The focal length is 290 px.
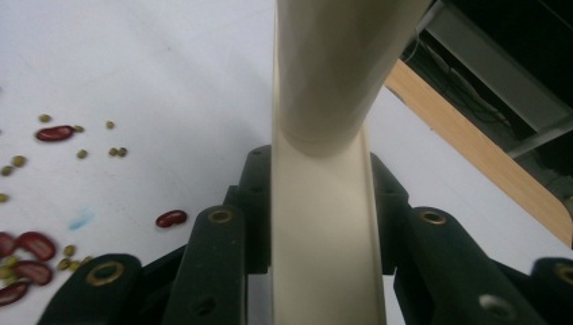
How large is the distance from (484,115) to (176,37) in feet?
5.236

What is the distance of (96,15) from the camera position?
21.2 centimetres

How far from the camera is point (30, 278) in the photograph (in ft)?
0.426

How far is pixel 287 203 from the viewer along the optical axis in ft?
0.261

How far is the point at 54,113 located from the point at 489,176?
1.233 ft

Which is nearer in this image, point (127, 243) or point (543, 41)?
point (127, 243)

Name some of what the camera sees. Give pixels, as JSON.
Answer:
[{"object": "small brush", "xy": [325, 102]}]

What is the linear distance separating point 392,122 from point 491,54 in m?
1.307

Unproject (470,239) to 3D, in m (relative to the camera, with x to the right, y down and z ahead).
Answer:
(0.041, 0.017, 0.064)

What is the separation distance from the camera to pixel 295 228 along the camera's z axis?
7.6cm

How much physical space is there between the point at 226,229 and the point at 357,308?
3.5cm

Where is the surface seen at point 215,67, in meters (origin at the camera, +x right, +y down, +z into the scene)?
(-0.055, -0.074, 0.228)

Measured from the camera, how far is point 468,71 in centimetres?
133.7

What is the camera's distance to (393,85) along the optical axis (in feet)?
1.045

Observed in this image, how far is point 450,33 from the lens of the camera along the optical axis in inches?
51.10

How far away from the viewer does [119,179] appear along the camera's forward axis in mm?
164

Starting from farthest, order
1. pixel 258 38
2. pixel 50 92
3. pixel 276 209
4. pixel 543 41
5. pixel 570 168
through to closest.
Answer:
pixel 570 168, pixel 543 41, pixel 258 38, pixel 50 92, pixel 276 209

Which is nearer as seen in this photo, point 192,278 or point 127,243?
point 192,278
